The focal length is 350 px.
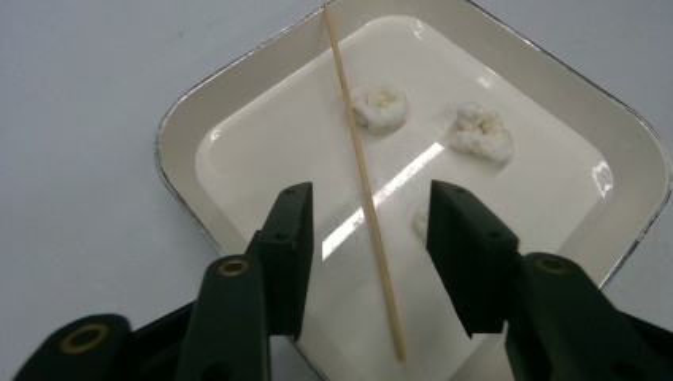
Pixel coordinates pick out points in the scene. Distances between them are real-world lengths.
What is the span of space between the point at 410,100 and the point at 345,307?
93 mm

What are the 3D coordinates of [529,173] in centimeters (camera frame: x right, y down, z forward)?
(7.9, -0.7, 14.1)

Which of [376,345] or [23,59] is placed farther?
[23,59]

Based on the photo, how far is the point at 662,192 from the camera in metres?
0.12

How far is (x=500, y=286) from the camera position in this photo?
0.07 m

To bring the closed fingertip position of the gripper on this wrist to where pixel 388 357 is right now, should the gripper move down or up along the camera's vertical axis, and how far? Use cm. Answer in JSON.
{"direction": "down", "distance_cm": 4.8}

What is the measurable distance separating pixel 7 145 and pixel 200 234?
0.10 m

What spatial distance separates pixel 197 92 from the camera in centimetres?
13.4

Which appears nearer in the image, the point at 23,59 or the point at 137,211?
the point at 137,211

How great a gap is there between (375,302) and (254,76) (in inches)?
4.08

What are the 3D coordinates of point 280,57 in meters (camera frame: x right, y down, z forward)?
(-0.025, -0.058, 0.150)

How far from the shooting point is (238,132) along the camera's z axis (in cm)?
14.6

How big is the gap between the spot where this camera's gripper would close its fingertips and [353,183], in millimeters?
27

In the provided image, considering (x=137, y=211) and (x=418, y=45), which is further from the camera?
(x=418, y=45)

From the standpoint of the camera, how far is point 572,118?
0.15 metres

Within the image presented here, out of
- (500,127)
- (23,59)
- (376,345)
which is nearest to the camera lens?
(376,345)

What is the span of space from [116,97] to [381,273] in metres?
0.14

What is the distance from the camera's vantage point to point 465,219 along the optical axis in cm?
7.6

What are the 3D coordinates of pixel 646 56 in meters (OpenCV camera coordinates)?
(0.155, -0.067, 0.172)

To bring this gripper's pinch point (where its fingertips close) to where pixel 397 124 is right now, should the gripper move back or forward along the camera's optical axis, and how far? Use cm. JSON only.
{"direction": "forward", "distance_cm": 3.6}

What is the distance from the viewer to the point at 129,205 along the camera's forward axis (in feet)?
0.44

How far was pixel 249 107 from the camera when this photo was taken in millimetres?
151

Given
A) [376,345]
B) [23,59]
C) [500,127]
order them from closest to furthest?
[376,345] → [500,127] → [23,59]

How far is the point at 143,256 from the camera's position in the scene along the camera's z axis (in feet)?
0.42

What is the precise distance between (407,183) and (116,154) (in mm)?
121

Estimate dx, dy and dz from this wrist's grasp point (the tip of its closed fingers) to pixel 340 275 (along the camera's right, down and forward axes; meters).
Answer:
(-0.008, 0.023, 0.011)

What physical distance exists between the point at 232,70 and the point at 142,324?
0.10 meters
